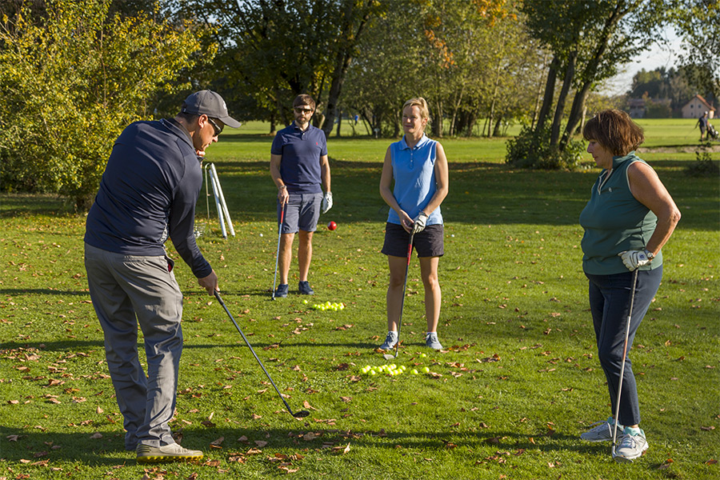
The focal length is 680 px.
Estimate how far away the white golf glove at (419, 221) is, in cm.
618.8
